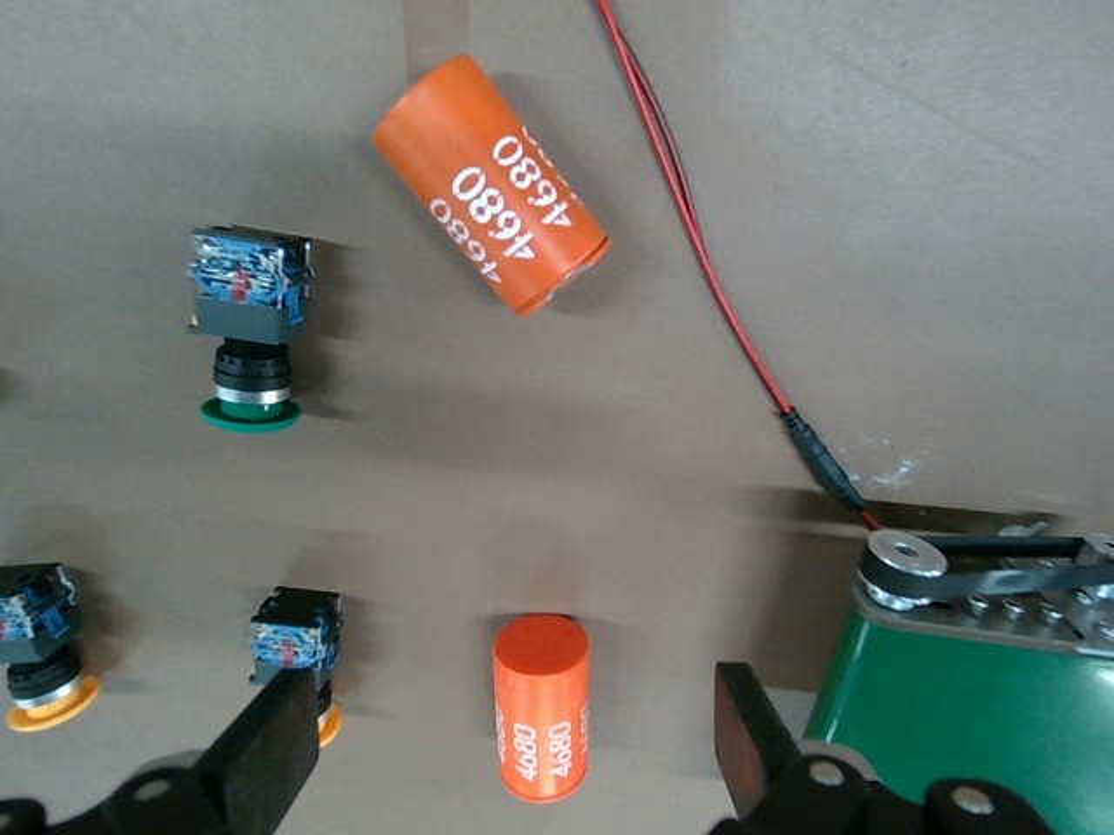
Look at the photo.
Operator: The orange cylinder — how wide is it in reality?
Robot: 4.4 centimeters
Operator: Okay, and how long is the orange cylinder?
Robot: 9.1 centimeters
Operator: Depth-wise, the green-capped button or the orange cylinder: which comes first?
Robot: the green-capped button
